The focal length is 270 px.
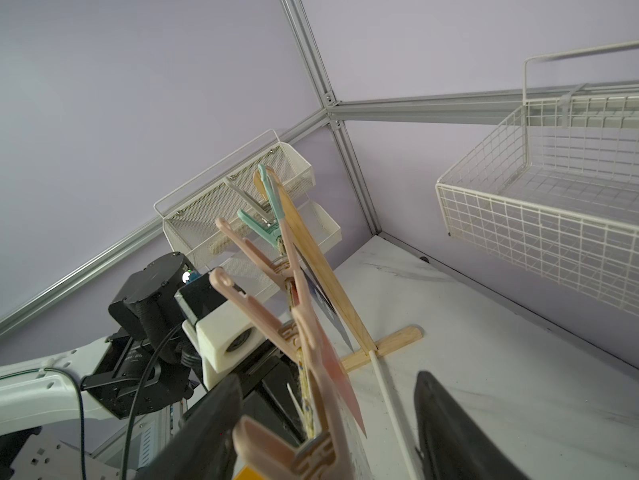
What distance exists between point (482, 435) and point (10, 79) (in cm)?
74.0

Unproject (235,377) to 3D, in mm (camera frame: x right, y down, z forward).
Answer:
(-29, 45, 96)

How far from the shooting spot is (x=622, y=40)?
229 mm

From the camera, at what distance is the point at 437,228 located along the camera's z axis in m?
0.631

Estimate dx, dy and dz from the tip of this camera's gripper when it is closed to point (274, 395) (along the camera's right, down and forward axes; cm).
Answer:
(-3.4, 5.2, 9.4)

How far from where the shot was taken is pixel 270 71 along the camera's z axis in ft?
2.040

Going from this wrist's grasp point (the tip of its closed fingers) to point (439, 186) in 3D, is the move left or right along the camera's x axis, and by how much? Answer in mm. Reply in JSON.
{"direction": "right", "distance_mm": 123}

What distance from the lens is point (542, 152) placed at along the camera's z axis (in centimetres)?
33.1

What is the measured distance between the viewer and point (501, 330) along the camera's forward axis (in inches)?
20.34

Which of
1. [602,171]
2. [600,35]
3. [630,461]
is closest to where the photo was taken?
[600,35]

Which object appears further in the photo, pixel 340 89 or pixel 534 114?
pixel 340 89

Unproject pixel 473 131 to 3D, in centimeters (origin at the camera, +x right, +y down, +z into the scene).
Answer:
(23.7, -15.5, 40.4)

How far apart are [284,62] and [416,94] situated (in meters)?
0.342

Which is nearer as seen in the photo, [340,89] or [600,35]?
[600,35]

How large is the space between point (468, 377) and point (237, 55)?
76.2 cm

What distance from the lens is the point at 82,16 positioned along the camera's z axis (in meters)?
0.465

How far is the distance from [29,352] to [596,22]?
3.382ft

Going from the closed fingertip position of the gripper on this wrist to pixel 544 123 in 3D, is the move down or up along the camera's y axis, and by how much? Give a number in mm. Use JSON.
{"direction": "up", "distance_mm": 176}

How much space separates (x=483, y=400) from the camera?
1.489 feet

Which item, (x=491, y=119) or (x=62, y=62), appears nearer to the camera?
(x=491, y=119)

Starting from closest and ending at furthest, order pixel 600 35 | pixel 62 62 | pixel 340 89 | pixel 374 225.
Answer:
1. pixel 600 35
2. pixel 62 62
3. pixel 340 89
4. pixel 374 225

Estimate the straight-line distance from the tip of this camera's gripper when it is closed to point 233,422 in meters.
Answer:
0.032

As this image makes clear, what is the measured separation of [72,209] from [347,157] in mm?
640

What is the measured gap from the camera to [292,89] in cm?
65.7

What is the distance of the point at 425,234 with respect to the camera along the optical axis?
689 millimetres

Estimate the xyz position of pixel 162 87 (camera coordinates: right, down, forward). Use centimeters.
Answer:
(-31.7, -28.9, 54.5)

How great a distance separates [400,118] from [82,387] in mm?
572
